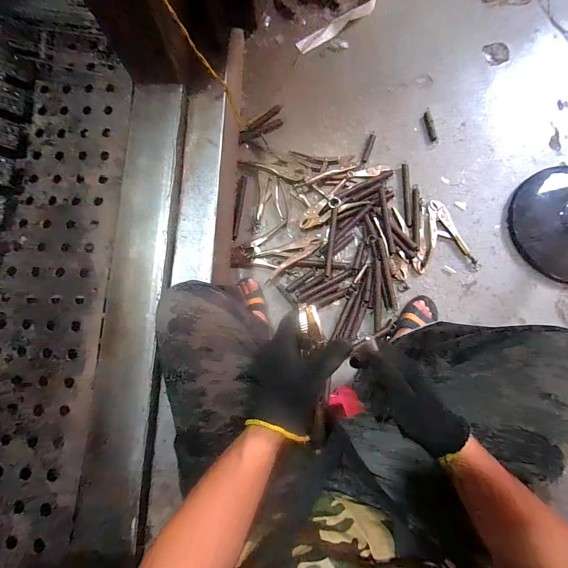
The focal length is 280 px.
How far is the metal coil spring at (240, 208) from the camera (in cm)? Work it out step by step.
Endpoints: (243, 174), (232, 240)
Physical size: about 20.5 cm
Size in pixels = sqrt((243 - 232)^2 + (240 - 174)^2) = 67 px
Distance from the camera = focal length * physical size / size in pixels = 280 * 20.5 / 67 = 85.7 cm
